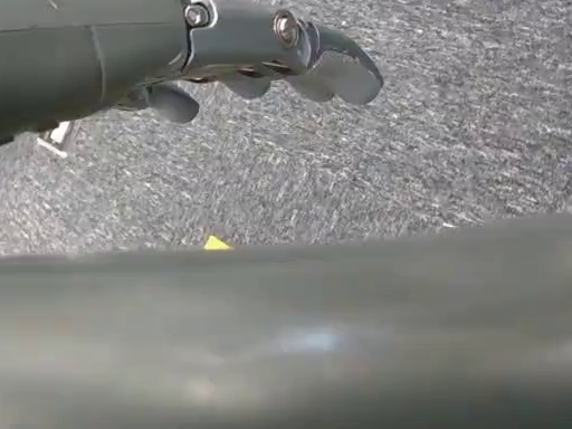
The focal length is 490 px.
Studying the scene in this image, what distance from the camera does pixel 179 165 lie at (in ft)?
1.769

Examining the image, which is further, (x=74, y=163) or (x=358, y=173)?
(x=74, y=163)

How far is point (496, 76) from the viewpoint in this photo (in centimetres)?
39.2

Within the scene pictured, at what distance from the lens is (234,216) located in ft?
1.606

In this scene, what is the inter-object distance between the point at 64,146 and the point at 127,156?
0.126m

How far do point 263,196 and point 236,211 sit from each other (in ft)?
0.110

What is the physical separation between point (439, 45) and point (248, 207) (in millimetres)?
223

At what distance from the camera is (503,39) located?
1.292 ft

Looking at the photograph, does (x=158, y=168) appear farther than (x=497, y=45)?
Yes

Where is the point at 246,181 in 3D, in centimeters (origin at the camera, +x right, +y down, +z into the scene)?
(-4.0, -3.3, 48.9)

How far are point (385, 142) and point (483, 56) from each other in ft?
0.327

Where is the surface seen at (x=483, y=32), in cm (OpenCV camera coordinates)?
(15.8, -14.6, 40.2)

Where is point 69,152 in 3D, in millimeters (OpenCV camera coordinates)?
(-289, -83, 636)

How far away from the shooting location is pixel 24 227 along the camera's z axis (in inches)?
25.74

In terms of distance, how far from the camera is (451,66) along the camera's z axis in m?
0.409

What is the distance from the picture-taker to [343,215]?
17.08 inches

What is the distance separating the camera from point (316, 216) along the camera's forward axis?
445 mm

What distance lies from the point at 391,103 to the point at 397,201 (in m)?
0.087

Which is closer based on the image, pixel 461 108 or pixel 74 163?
pixel 461 108

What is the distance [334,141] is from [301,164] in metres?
0.038

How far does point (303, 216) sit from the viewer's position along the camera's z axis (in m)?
0.452
